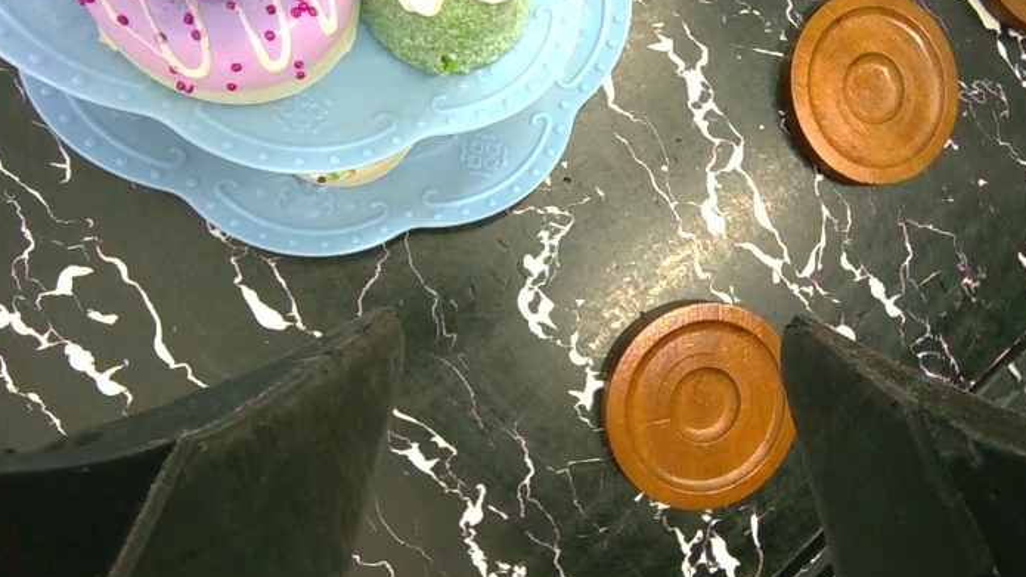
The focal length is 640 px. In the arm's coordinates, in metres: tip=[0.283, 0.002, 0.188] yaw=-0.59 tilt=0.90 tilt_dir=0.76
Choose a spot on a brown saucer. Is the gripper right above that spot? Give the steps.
Brown saucer: at (696, 418)
Where the gripper would land: (501, 279)
Gap right in the picture: about 0.102 m
Gap up in the picture: about -0.075 m
Picture right, in the arm's axes = (cos(yaw), sin(yaw)) = (cos(-0.59), sin(-0.59)) = (0.831, -0.556)
Picture up, in the arm's axes = (-sin(yaw), cos(yaw)) = (0.556, 0.831)
Move = gap right * picture right + gap up * picture up = 0.102 * (0.831, -0.556) + (-0.075) * (0.556, 0.831) = (0.043, -0.119) m
Goal = tip + move = (0.283, 0.002) + (0.043, -0.119) = (0.326, -0.117) m
Length of the move = sqrt(0.043^2 + (-0.119)^2) = 0.127 m
Lined up (within 0.02 m)? 0.127 >= 0.02, so no
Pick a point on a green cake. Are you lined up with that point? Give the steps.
Green cake: at (452, 42)
Where the gripper would land: (501, 279)
Gap right in the picture: about -0.030 m
Gap up in the picture: about 0.079 m
Picture right, in the arm's axes = (cos(yaw), sin(yaw)) = (cos(-0.59), sin(-0.59)) = (0.831, -0.556)
Picture up, in the arm's axes = (-sin(yaw), cos(yaw)) = (0.556, 0.831)
Move = gap right * picture right + gap up * picture up = -0.030 * (0.831, -0.556) + 0.079 * (0.556, 0.831) = (0.019, 0.082) m
Goal = tip + move = (0.283, 0.002) + (0.019, 0.082) = (0.302, 0.084) m
Length of the move = sqrt(0.019^2 + 0.082^2) = 0.084 m
Lined up (within 0.02 m)? 0.084 >= 0.02, so no
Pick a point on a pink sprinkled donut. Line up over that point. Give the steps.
Pink sprinkled donut: at (244, 47)
Where the gripper would land: (501, 279)
Gap right in the picture: about -0.083 m
Gap up in the picture: about 0.068 m
Picture right, in the arm's axes = (cos(yaw), sin(yaw)) = (cos(-0.59), sin(-0.59)) = (0.831, -0.556)
Picture up, in the arm's axes = (-sin(yaw), cos(yaw)) = (0.556, 0.831)
Move = gap right * picture right + gap up * picture up = -0.083 * (0.831, -0.556) + 0.068 * (0.556, 0.831) = (-0.031, 0.103) m
Goal = tip + move = (0.283, 0.002) + (-0.031, 0.103) = (0.252, 0.105) m
Length of the move = sqrt((-0.031)^2 + 0.103^2) = 0.108 m
Lined up before the move (within 0.02 m)? 0.108 >= 0.02, so no
